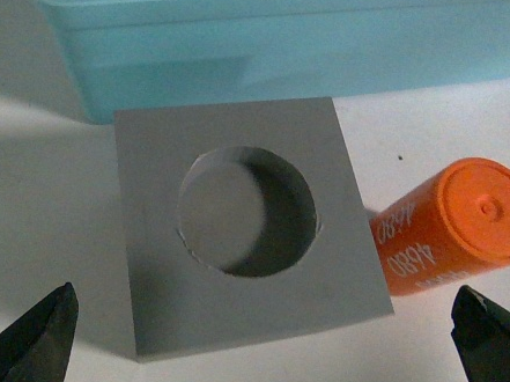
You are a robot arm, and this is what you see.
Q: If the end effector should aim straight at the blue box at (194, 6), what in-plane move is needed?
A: Left: 1.6 centimeters; up: 4.3 centimeters.
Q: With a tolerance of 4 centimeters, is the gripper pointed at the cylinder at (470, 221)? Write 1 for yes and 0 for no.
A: 0
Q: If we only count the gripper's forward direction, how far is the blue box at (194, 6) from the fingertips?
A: Approx. 11.2 centimeters.
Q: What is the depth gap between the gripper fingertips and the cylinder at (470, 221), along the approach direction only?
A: Approx. 7.1 centimeters.
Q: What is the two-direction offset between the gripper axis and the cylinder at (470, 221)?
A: Right: 9.1 centimeters; down: 2.9 centimeters.
